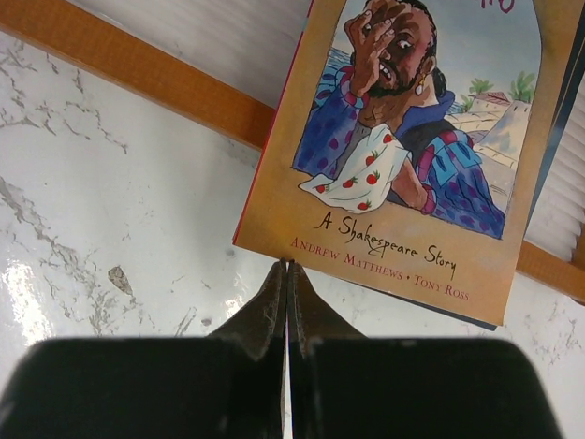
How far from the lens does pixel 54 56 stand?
0.519 ft

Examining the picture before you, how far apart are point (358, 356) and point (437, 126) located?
156 mm

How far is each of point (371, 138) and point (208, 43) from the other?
9.3 cm

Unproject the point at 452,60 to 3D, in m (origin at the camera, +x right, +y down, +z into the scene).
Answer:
(0.074, -0.074, 0.168)

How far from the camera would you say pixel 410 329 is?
23.8cm

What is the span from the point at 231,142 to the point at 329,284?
97 millimetres

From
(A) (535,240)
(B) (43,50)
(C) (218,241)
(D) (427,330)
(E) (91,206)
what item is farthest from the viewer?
(A) (535,240)

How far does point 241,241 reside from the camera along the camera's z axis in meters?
0.15

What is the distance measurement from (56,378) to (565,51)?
23.9cm

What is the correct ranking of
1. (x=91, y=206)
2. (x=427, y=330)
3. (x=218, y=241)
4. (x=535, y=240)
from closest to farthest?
(x=91, y=206) → (x=218, y=241) → (x=427, y=330) → (x=535, y=240)

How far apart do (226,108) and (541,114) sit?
152 mm

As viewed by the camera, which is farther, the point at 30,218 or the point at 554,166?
the point at 554,166

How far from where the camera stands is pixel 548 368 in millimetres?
291

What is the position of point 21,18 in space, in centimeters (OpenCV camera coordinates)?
(-10.0, -7.4, 13.4)

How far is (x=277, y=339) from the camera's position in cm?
7.6

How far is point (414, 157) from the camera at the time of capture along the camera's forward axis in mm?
163

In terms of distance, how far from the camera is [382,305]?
0.23m

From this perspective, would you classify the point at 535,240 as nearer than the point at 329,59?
No

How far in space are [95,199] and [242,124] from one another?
0.251 ft

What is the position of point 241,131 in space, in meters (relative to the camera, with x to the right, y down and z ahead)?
(-0.023, -0.040, 0.166)

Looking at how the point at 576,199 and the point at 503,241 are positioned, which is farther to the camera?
the point at 576,199

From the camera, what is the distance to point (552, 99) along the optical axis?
180 millimetres

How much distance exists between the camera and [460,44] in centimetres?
16.9
